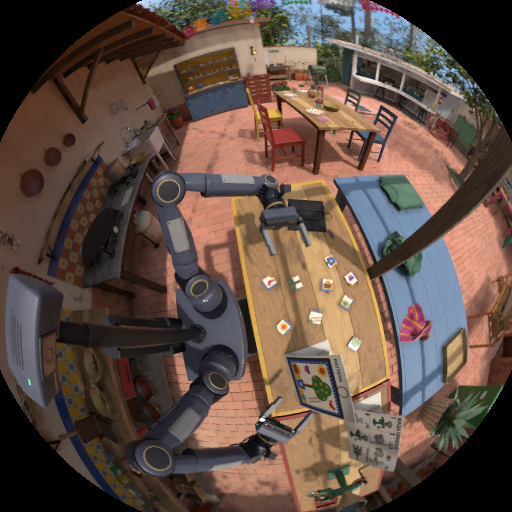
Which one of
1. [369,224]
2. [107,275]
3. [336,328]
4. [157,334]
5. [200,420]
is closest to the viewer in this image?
[200,420]

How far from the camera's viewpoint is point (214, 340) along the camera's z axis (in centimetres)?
65.2

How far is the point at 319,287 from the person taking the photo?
717mm

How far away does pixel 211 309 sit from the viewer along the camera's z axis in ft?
2.11

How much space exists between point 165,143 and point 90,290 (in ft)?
8.71

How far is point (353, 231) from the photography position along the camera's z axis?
165.0 centimetres

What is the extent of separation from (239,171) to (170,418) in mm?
2563

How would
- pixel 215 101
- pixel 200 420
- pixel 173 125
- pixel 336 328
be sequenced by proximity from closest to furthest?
pixel 200 420, pixel 336 328, pixel 215 101, pixel 173 125

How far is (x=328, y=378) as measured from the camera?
15.63 inches

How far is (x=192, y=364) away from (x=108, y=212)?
1494mm

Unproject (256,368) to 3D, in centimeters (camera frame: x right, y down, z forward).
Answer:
(0.5, 102.4, 130.3)

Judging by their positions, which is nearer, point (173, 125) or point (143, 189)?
point (143, 189)

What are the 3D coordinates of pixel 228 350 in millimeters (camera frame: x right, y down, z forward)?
(-112, 384, 607)

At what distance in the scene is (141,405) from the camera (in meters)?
1.01

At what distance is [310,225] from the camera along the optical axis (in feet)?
2.73

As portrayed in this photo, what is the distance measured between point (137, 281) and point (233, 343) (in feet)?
3.81

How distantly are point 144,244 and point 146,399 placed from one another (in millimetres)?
1977

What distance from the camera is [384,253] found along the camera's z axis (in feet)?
2.28

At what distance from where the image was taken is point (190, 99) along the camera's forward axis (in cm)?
276.8

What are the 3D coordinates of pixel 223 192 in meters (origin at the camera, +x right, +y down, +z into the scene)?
(-0.091, -0.178, 0.446)

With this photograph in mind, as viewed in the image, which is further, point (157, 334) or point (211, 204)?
point (211, 204)

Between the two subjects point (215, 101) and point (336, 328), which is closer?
point (336, 328)

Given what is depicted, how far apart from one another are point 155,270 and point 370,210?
2.22 metres
